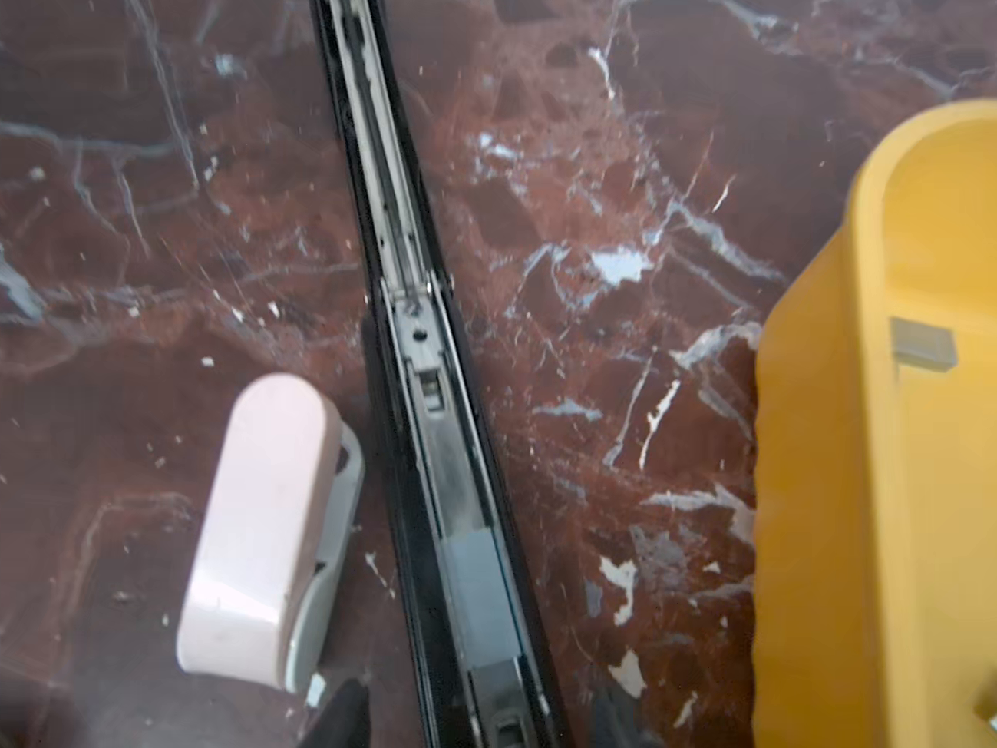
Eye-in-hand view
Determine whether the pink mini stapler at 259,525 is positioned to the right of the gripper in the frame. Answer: Nope
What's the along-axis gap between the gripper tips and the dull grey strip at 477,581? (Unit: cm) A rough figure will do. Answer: Around 3 centimeters
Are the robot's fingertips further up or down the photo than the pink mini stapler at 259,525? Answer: Down
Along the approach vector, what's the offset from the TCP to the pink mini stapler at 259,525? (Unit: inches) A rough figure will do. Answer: Around 1 inch
